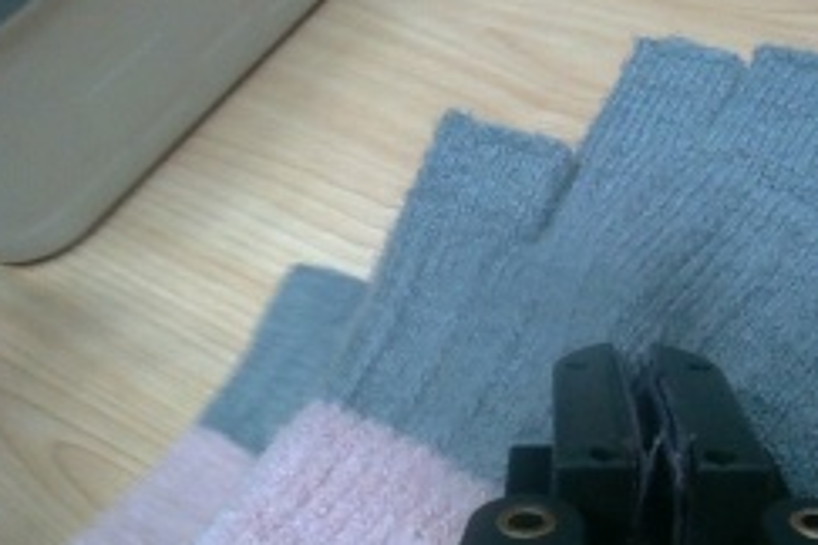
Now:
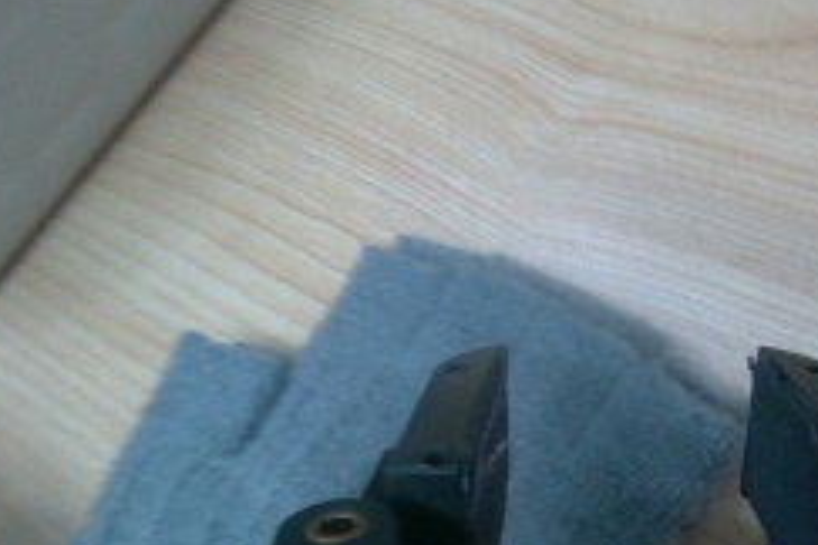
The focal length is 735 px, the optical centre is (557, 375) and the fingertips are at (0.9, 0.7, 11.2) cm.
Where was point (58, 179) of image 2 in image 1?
[151, 156]
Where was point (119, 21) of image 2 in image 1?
[210, 48]
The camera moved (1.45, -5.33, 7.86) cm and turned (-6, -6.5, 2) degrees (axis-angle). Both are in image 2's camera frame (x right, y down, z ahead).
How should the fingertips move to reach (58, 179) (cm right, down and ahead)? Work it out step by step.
Match in image 1: (151, 156)
Lens distortion: small
Without the rotation = (151, 156) rotated by (6, 6.5, -2) degrees = (233, 97)
Shift in x = 233 − 58 = 175 px
Pixels from centre = 233 − 557 = -324 px
Depth = (focal length × move right − pixels from centre × move ahead) ÷ shift = (735 × 1.45 − (-324) × 7.86) ÷ 175 = (1065.75 − (-2546.64)) ÷ 175 = 3612.39 ÷ 175 = 20.6 cm
Right of the camera ≈ -14.1 cm
Down from the camera ≈ -5.6 cm
From the fingertips = (right, down, depth) − fingertips = (-14.1, -5.6, 20.6) − (0.9, 0.7, 11.2) = (-15.0, -6.3, 9.4) cm
Between the fingers? no
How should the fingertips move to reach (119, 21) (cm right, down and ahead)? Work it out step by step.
Match in image 1: (210, 48)
Lens distortion: small
Without the rotation = (210, 48) rotated by (6, 6.5, -2) degrees = (280, -19)
Shift in x = 280 − 119 = 161 px
Pixels from centre = 280 − 557 = -277 px
Depth = (focal length × move right − pixels from centre × move ahead) ÷ shift = (735 × 1.45 − (-277) × 7.86) ÷ 161 = (1065.75 − (-2177.22)) ÷ 161 = 3242.97 ÷ 161 = 20.1 cm
Right of the camera ≈ -12.1 cm
Down from the camera ≈ -9.9 cm
From the fingertips = (right, down, depth) − fingertips = (-12.1, -9.9, 20.1) − (0.9, 0.7, 11.2) = (-13.0, -10.6, 8.9) cm
Between the fingers? no
